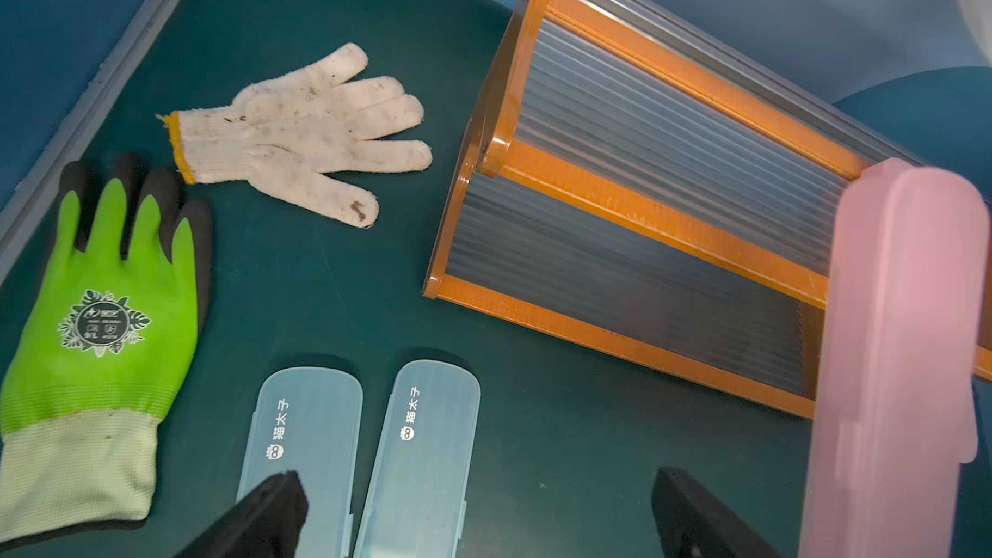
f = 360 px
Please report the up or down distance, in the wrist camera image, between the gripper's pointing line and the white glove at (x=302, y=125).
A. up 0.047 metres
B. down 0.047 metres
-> A
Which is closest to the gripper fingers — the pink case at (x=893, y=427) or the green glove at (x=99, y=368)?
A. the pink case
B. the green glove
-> A
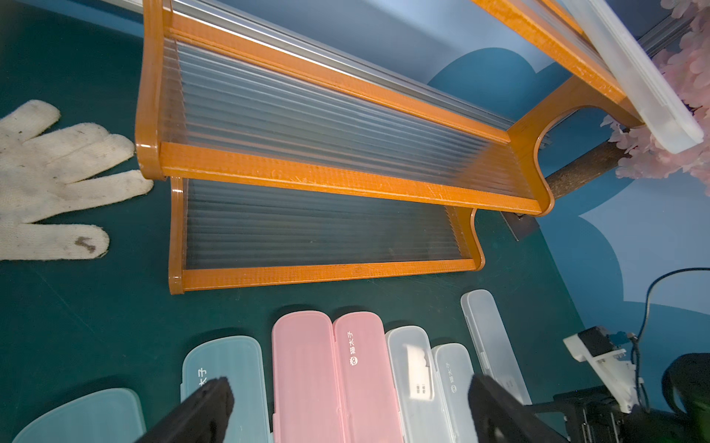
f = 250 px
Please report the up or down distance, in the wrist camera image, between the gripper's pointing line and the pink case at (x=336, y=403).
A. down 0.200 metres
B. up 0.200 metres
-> A
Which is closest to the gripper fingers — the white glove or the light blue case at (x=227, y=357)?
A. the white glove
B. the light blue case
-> B
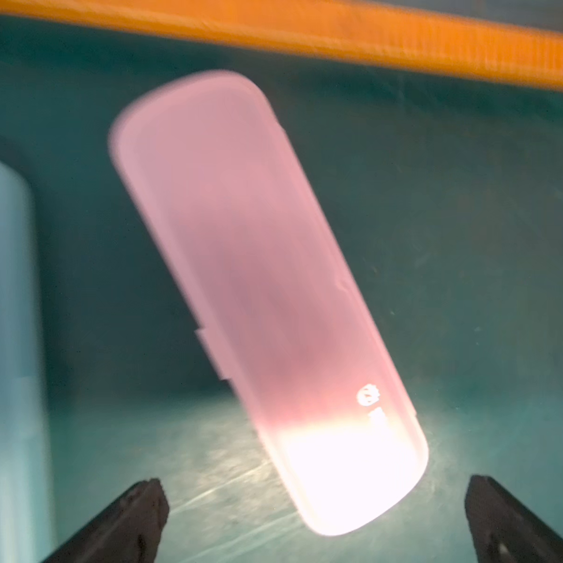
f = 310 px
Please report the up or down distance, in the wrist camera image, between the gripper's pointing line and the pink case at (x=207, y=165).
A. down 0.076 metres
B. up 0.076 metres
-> B
